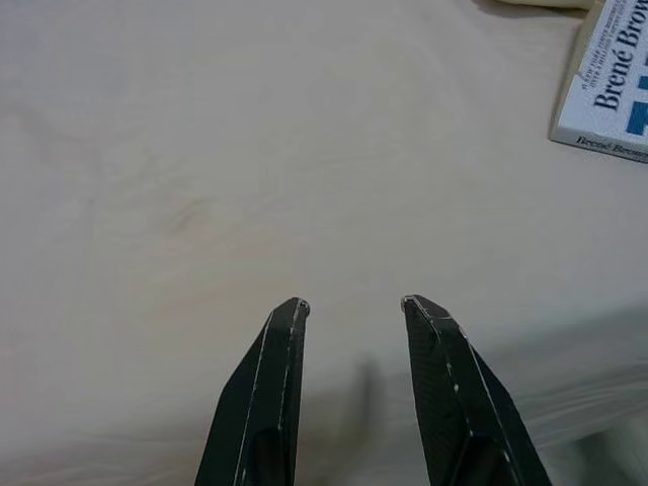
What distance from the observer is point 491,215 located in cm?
23.2

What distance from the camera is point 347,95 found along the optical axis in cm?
30.2

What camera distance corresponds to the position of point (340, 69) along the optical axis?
321 millimetres

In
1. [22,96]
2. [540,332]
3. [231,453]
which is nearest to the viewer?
[231,453]

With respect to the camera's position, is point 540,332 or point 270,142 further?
point 270,142

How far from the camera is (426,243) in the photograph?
225 mm

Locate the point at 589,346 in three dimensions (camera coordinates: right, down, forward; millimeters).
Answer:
(134, 53, 209)

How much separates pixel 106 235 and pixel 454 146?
8.67 inches

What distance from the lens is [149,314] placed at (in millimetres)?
217

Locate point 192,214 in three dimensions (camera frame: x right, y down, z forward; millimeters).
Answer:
(-80, -17, 251)

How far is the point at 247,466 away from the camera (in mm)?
62

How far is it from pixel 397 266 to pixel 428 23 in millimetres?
239

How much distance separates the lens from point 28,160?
291 mm

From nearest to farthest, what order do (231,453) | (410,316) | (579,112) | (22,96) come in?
(231,453), (410,316), (579,112), (22,96)

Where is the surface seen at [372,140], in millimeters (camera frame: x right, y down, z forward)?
(31, -67, 273)

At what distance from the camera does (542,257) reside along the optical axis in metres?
0.215

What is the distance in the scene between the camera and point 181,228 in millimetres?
246

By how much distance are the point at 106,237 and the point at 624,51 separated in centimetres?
34.0

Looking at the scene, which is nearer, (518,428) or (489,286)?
(518,428)

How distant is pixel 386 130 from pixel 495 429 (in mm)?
236

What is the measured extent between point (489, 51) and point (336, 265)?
0.221 meters
